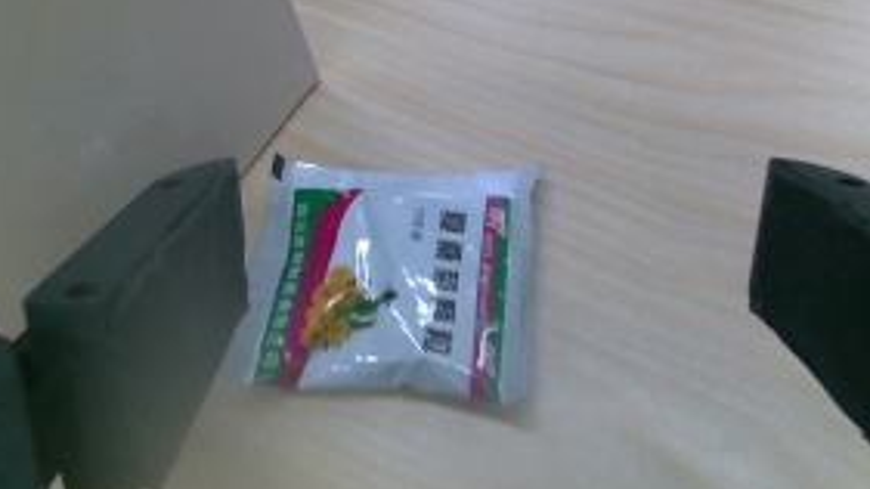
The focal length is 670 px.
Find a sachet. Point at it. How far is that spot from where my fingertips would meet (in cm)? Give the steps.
Where the fingertips would meet: pixel (491, 206), depth ≈ 11.2 cm
Sachet: pixel (397, 280), depth ≈ 17.5 cm
Forward = object depth - fingertip depth = 17.5 - 11.2 = 6.3 cm
Right of the fingertips ≈ -1.9 cm
Down from the fingertips ≈ 2.4 cm
Total distance = sqrt(forward^2 + right^2 + down^2) = sqrt(6.3^2 + (-1.9)^2 + 2.4^2) = 7.0 cm
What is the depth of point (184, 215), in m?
0.084
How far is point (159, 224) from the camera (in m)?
0.081
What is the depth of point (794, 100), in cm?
20.2
